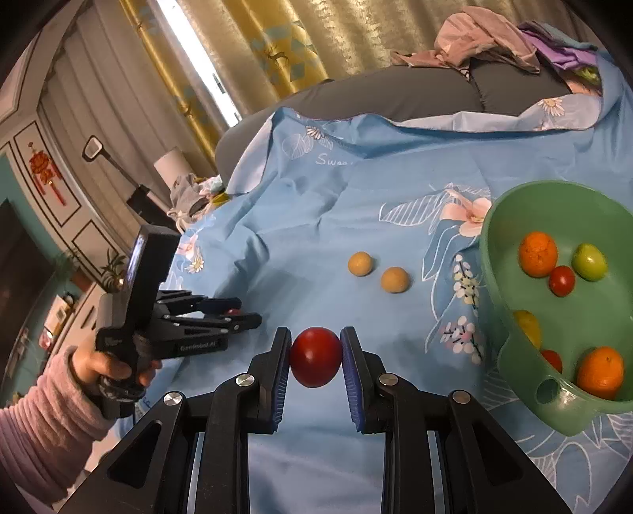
[INFO] depth of the green bowl located at x=510, y=316: 3.6 inches
[INFO] nearer the camera, the red tomato located at x=315, y=358 or point x=217, y=163: The red tomato located at x=315, y=358
[INFO] closer to camera (point x=390, y=232 vs point x=449, y=261): Point x=449, y=261
[INFO] camera depth of point x=412, y=202: 10.6 inches
[INFO] depth order point x=404, y=222 vs point x=213, y=152 - farther: Point x=213, y=152
